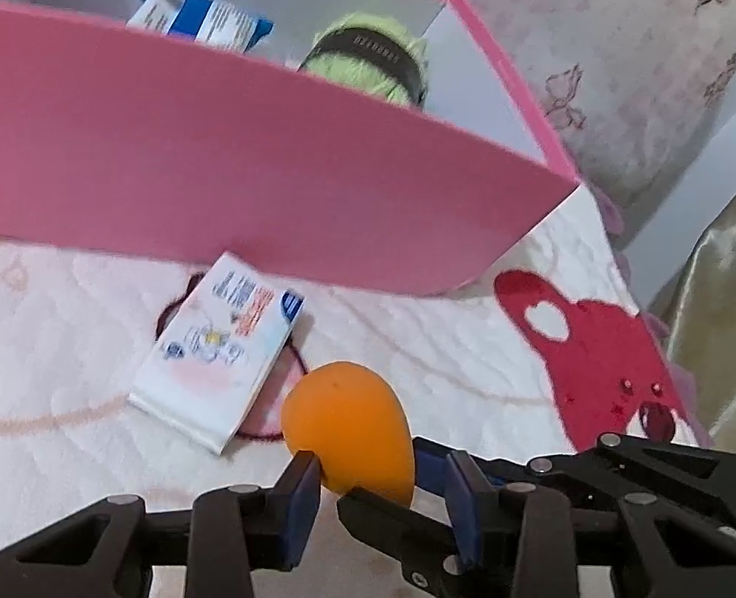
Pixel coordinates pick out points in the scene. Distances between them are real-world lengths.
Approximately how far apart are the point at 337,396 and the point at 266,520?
0.069m

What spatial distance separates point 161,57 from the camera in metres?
0.153

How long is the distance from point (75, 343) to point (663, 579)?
207 mm

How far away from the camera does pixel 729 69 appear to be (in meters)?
0.523

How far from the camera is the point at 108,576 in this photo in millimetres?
63

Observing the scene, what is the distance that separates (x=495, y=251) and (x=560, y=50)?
306 millimetres

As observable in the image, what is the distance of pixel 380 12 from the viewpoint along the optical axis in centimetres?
36.1

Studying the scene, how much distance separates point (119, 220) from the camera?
0.210 meters

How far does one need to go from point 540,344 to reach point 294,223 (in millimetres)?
188

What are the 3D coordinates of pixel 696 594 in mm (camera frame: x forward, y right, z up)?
(55, 43, -38)

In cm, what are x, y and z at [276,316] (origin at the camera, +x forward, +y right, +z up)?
(22.9, -3.8, -0.7)

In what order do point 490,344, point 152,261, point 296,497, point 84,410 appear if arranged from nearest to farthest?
point 296,497
point 84,410
point 152,261
point 490,344

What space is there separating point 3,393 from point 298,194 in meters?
0.141

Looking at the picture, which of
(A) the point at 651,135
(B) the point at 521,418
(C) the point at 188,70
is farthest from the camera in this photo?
(A) the point at 651,135

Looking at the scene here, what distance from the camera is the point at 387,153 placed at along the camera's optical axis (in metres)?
0.214

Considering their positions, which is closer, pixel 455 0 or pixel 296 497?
pixel 296 497

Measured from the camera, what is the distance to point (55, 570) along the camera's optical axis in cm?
6.1

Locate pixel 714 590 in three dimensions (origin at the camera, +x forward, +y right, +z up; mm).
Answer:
(54, 46, -38)

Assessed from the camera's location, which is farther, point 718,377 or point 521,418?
point 718,377

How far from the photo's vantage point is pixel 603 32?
46.2 cm

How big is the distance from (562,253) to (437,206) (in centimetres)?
21.7

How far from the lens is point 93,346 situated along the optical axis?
199mm

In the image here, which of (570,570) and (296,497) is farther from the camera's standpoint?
(296,497)
